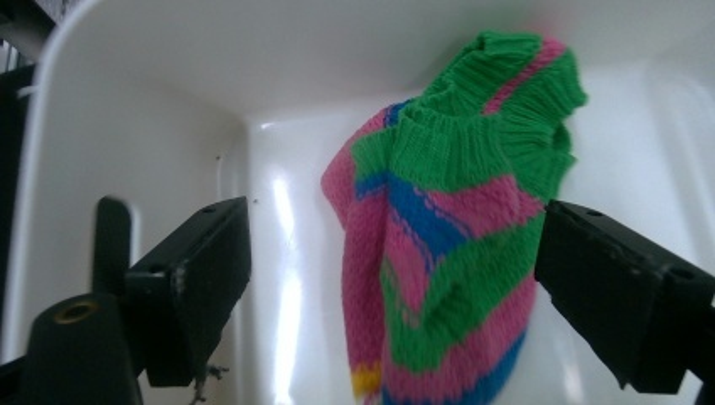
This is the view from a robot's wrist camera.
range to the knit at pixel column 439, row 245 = 0.135 m
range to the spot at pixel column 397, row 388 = 0.126 m
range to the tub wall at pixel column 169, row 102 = 0.160 m
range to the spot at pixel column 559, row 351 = 0.167 m
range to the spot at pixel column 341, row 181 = 0.169 m
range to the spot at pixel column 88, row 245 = 0.117 m
